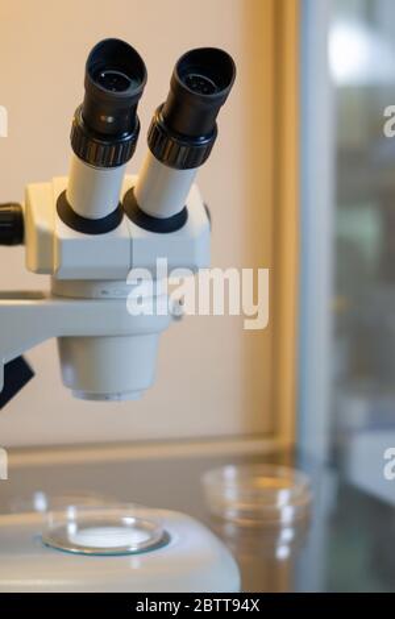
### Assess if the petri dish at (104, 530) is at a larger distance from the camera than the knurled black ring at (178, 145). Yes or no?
yes

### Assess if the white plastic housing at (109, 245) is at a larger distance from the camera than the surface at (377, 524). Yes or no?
no

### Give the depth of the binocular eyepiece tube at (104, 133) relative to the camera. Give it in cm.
It's roughly 78.8 cm from the lens.

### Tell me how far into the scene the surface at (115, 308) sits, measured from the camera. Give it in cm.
About 85.2 cm.

